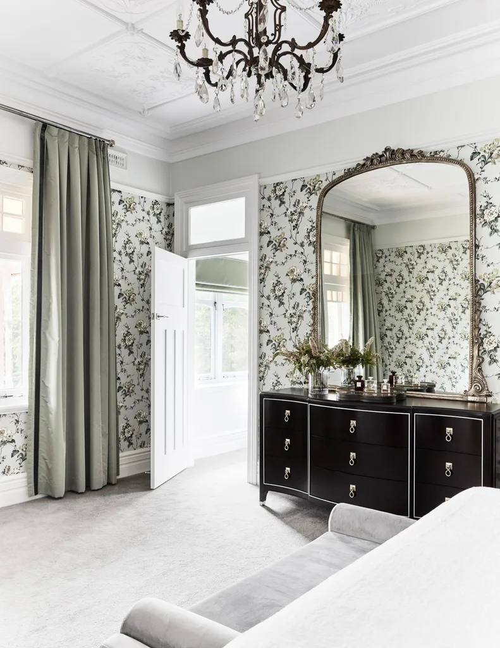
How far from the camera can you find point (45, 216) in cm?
390

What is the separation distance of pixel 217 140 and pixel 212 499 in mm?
2961

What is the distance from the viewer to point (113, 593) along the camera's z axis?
2.48 m

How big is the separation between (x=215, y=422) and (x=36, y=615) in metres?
3.46

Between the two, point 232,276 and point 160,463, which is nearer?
point 160,463

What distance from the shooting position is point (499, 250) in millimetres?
3211

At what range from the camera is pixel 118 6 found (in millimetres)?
2986

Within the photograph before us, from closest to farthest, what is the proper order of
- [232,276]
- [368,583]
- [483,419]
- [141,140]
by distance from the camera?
[368,583]
[483,419]
[141,140]
[232,276]

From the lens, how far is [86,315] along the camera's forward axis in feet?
13.7

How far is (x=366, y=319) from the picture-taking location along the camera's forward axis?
3.73 m

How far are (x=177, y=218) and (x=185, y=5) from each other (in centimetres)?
215

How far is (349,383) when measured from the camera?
12.3 feet

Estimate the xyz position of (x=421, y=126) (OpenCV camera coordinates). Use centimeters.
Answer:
(112, -129, 351)

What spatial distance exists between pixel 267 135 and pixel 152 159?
1.17 metres

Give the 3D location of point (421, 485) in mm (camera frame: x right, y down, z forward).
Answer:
(962, 903, 3000)

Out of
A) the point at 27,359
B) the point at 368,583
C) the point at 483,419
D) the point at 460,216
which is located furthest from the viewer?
the point at 27,359

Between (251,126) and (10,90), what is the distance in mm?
1803

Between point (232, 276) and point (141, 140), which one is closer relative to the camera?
point (141, 140)

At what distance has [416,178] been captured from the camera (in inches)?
139

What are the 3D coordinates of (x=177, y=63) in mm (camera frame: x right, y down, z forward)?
(-279, -1008, 2078)

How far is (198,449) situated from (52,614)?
312 centimetres

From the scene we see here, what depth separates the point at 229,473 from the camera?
4715 mm
